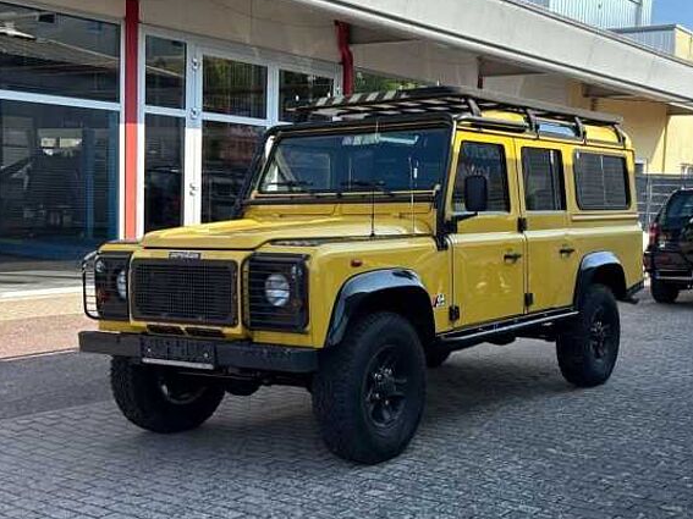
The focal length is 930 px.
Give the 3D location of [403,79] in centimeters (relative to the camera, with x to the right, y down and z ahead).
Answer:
(101, -315, 1625)

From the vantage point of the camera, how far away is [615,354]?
8.01 m

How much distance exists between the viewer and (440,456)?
18.7ft

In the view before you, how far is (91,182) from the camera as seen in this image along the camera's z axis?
11690 millimetres

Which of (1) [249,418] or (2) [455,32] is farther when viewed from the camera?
(2) [455,32]

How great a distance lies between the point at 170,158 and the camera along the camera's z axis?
12.5 m

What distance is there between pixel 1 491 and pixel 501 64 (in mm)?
14384

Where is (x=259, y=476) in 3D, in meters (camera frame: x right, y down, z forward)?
(-0.50, 1.24, 5.29)

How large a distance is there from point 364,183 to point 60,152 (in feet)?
19.9

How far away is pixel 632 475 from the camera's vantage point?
210 inches

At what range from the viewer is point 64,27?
11153 millimetres

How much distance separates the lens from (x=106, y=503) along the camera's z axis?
4.85 meters

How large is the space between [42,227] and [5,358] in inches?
121

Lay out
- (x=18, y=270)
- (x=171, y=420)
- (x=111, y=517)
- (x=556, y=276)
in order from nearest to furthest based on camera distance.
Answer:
(x=111, y=517), (x=171, y=420), (x=556, y=276), (x=18, y=270)

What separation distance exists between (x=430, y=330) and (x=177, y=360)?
1618mm

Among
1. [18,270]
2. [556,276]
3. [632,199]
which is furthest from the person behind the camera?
[18,270]

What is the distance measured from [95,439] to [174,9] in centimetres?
747

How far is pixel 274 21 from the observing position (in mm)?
13565

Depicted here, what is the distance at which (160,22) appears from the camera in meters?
12.0

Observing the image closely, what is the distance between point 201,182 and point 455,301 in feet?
24.9

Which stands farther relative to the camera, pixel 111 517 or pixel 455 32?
pixel 455 32

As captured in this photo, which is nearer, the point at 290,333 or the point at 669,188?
the point at 290,333

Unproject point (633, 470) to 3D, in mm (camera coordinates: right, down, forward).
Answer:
(1697, 1249, 5438)
